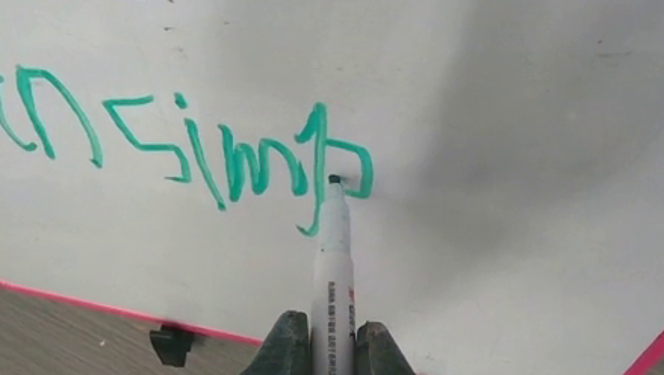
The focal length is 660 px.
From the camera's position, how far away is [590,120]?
14.6 centimetres

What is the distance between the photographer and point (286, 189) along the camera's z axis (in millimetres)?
205

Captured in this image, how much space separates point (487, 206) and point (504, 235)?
15mm

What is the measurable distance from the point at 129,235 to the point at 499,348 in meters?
0.160

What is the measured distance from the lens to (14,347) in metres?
0.412

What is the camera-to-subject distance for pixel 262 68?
0.534 feet

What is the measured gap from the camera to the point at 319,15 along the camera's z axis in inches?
5.65

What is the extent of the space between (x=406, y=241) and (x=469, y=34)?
3.54 inches

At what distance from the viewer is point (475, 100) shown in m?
0.151

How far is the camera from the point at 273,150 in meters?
0.191

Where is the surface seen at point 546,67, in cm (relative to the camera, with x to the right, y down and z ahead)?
(4.5, -2.5, 13.7)

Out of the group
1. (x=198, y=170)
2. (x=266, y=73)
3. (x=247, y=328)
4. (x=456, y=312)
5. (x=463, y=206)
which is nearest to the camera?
(x=266, y=73)

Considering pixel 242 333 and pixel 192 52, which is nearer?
pixel 192 52

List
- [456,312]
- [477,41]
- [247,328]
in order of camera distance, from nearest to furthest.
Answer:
[477,41], [456,312], [247,328]

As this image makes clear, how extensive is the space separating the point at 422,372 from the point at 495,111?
7.77 inches

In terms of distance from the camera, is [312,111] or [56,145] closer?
[312,111]

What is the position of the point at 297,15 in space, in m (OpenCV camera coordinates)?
(-0.007, -0.037, 0.145)

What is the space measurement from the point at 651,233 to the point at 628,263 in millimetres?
18

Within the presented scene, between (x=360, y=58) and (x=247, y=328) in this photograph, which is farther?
(x=247, y=328)

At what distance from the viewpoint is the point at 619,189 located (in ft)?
0.530

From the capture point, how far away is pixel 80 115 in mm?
203

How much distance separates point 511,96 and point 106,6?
0.315 ft

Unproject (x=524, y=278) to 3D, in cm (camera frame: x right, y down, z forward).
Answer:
(6.4, 3.0, 21.3)
